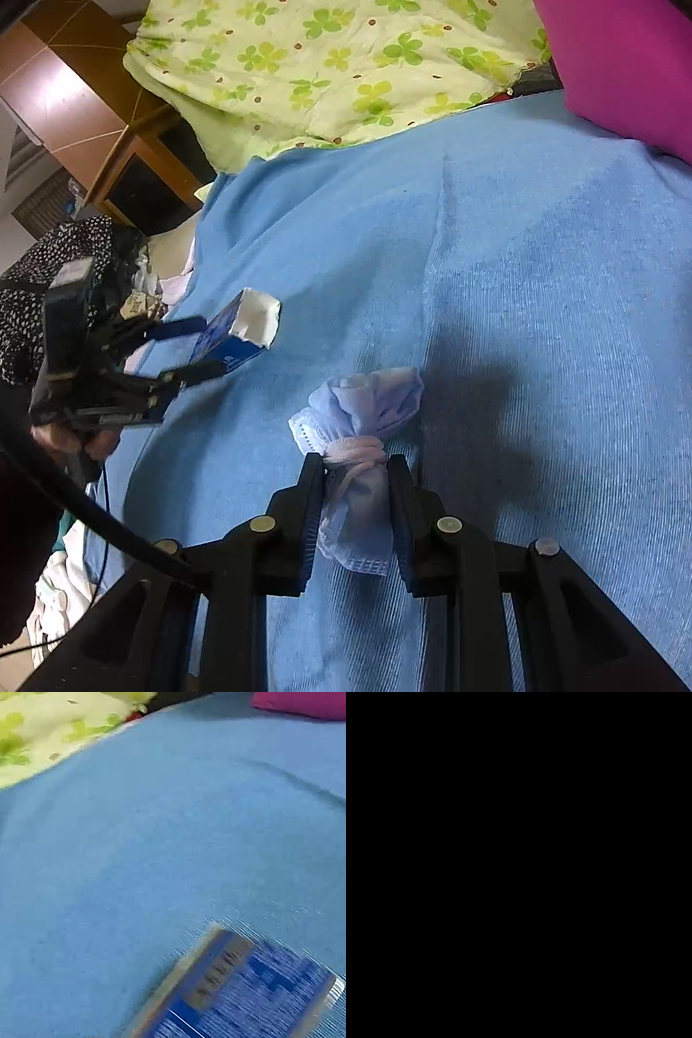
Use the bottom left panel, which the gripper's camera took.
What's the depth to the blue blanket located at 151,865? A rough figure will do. 23 cm.
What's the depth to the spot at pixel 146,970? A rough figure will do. 17 cm.
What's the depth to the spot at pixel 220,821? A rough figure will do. 25 cm.
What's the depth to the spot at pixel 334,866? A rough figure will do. 19 cm.
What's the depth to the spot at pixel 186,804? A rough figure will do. 28 cm.
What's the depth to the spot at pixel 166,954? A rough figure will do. 17 cm.
